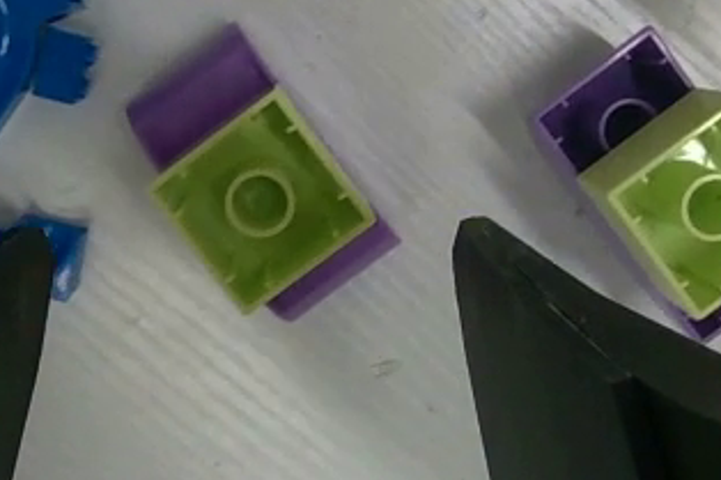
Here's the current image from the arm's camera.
Prompt: With y growing downward, would a filter keeping objects whose y is smaller than the y of the lime studded brick near (260, 198) keep the purple two-by-four brick near (214, 88)?
A. no
B. yes
Response: B.

Prompt: If the image is read out row by row starting from the top, is the lime studded brick near (260, 198) reached before the purple two-by-four brick near (214, 88)?
A. no
B. yes
Response: A.

